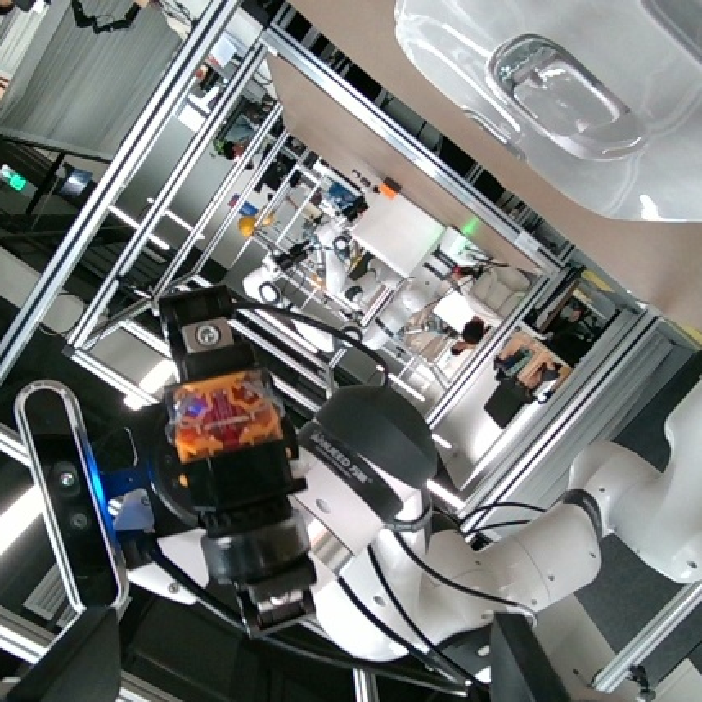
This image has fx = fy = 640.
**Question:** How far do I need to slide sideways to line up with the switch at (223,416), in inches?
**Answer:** Close to 1.8 inches to the left.

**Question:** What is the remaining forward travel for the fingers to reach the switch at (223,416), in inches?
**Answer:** About 4.7 inches, forward only.

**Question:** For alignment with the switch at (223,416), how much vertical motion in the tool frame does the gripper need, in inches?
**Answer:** 1.5 inches up in the tool frame.

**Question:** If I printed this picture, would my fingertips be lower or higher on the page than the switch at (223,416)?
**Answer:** The fingertips are lower in the picture.

